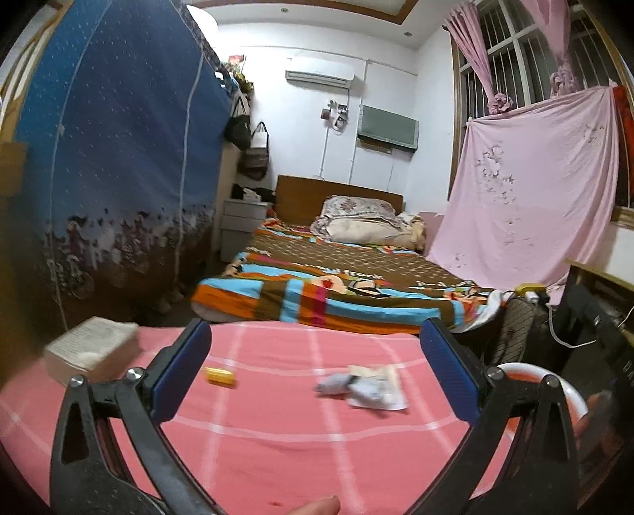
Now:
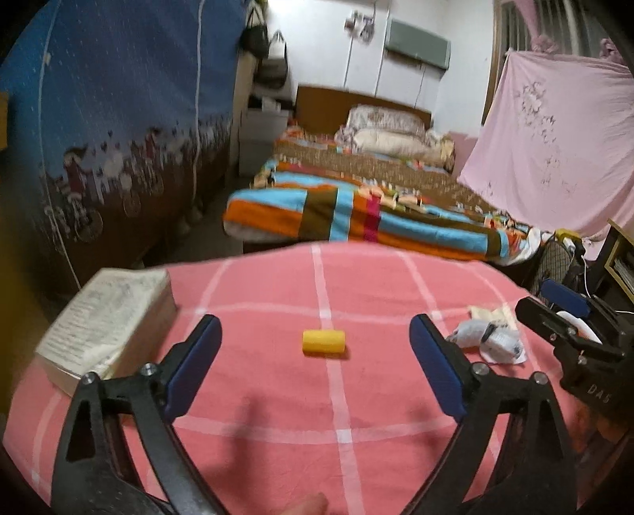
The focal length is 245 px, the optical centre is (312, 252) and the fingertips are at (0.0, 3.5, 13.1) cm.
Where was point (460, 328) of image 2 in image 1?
[325, 380]
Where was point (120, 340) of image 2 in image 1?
[102, 353]
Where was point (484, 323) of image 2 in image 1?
[346, 375]
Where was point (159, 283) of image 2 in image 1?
[131, 331]
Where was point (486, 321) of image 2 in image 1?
[348, 374]
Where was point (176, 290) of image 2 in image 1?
[142, 340]
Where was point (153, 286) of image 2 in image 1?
[126, 332]
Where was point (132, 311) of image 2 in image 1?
[111, 342]
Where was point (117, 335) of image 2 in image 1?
[101, 350]
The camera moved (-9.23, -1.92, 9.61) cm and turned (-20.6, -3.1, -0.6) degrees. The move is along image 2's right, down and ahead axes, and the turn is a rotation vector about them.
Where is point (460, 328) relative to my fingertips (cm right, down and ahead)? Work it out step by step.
In image 1: (325, 380)
Lens distortion: too large to triangulate
Estimated depth: about 16.7 cm
Right of the camera: about 12.1 cm
Down from the camera: about 6.2 cm
From the fingertips = (right, down, depth) - fingertips = (12.1, 6.2, 16.7) - (0.0, 3.5, 13.1) = (12.1, 2.7, 3.6) cm
Between the fingers? no
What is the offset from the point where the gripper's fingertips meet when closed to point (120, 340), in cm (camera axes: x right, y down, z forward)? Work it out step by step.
In image 1: (102, 353)
Lens distortion: too large to triangulate
Estimated depth: about 11.3 cm
Right of the camera: about -12.4 cm
Down from the camera: about 5.6 cm
From the fingertips = (right, down, depth) - fingertips = (-12.4, 5.6, 11.3) - (0.0, 3.5, 13.1) = (-12.4, 2.1, -1.8) cm
Between the fingers? no
